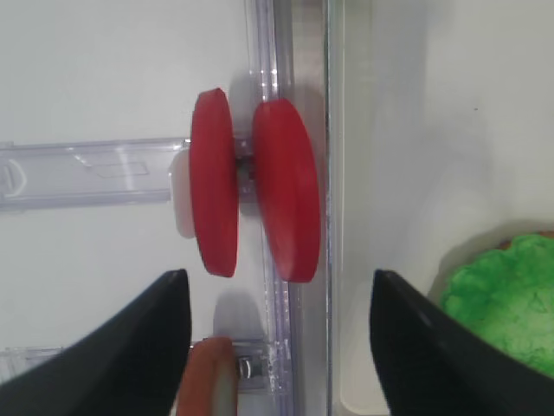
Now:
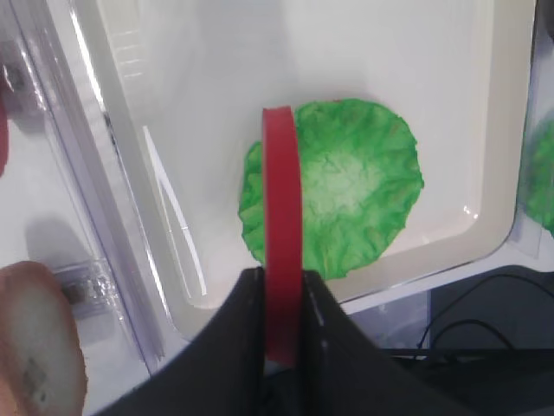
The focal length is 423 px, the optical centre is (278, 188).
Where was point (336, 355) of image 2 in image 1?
on the gripper
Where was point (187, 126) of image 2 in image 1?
[389, 232]
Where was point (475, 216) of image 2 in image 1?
out of view
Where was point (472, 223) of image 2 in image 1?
out of view
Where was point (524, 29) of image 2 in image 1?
out of view
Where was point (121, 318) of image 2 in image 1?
[276, 402]
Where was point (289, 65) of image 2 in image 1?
[511, 190]
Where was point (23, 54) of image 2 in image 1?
hidden
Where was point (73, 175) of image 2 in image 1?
[273, 259]
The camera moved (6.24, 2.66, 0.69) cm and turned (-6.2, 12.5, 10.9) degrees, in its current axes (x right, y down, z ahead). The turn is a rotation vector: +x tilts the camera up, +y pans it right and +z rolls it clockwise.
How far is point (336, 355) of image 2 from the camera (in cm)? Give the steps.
In image 1: it moves with the camera, so can't triangulate
Estimated depth ≈ 7.5 cm
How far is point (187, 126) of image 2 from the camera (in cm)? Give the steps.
In image 1: (389, 232)
Lens distortion: small
Corrected for the turn = (389, 232) rotated by (6.2, -12.5, -10.9) degrees = (296, 173)
Disparity in x = 296 - 187 = 109 px
Pixels from centre = 296 - 278 = 18 px
Depth = (focal length · move right - pixels from centre · move ahead) / disparity = (423 · 6.24 - 18 · 0.69) / 109 = (2639.52 - 12.42) / 109 = 2627.1 / 109 = 24.1 cm
